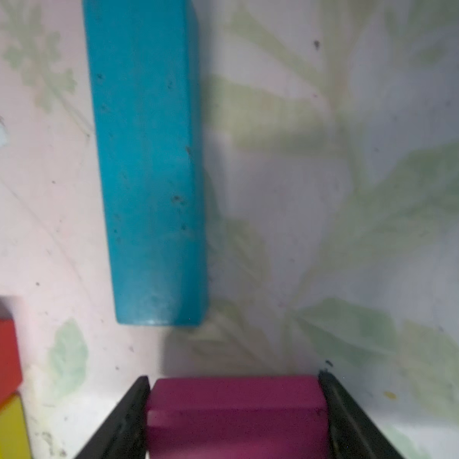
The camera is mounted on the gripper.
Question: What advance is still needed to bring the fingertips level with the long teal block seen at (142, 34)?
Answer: 2.2 cm

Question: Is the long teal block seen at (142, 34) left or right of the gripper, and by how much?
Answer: left by 2.4 cm

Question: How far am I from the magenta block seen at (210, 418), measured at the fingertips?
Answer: 1.6 cm

